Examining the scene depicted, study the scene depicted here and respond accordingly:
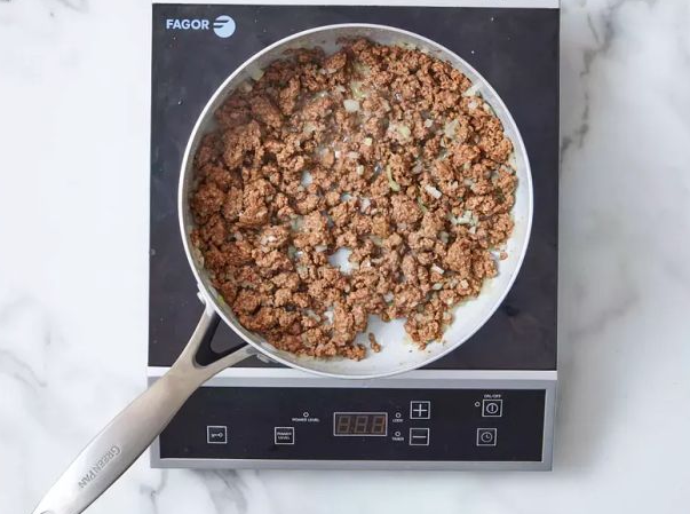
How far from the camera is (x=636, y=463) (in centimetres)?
108

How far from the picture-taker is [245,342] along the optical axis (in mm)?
898

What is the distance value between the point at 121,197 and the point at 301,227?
242mm

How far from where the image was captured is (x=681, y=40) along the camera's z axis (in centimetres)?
105

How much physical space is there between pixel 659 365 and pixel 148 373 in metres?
0.59

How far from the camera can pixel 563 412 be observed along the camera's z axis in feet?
3.50

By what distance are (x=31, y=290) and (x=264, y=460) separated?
332mm

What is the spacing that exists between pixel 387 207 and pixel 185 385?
0.27m

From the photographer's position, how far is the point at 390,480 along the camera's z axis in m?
1.06

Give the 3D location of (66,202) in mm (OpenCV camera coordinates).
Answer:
(-318, -63, 1034)

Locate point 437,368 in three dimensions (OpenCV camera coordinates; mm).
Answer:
(99, 119, 975)

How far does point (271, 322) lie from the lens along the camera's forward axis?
907 millimetres

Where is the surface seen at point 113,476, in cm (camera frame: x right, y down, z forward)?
(-21, 20, 81)

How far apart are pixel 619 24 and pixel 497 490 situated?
56 cm

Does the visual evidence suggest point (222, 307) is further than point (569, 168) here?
No

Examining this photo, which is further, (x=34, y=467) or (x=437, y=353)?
(x=34, y=467)

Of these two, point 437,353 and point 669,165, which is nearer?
point 437,353

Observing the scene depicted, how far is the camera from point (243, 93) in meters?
0.91

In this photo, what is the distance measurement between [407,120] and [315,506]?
1.52 ft

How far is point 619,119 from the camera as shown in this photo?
1047 millimetres

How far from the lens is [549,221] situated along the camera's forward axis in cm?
97
